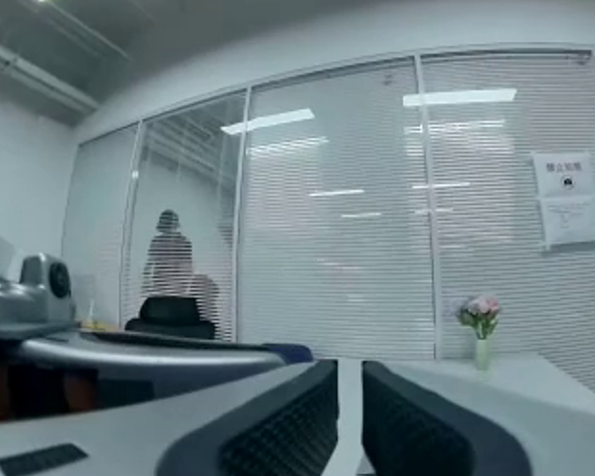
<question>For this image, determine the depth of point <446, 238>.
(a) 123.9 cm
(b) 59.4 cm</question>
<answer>(a)</answer>
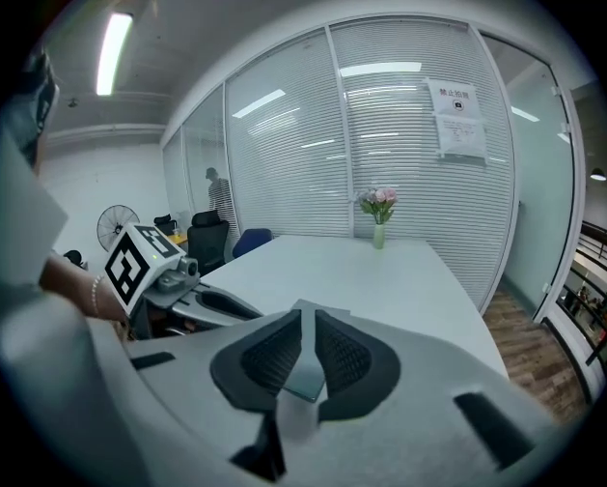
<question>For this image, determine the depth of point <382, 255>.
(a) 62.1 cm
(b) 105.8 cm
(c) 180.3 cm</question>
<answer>(a)</answer>
